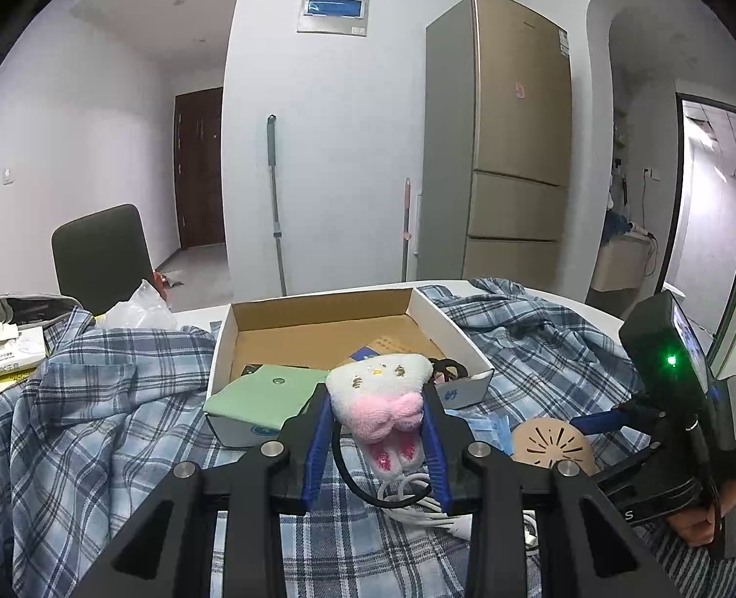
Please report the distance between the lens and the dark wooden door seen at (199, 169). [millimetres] 3219
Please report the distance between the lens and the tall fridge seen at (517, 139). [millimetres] 919
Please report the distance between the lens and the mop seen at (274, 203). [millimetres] 1275
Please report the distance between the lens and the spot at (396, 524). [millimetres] 151
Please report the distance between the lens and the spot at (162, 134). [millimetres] 2598
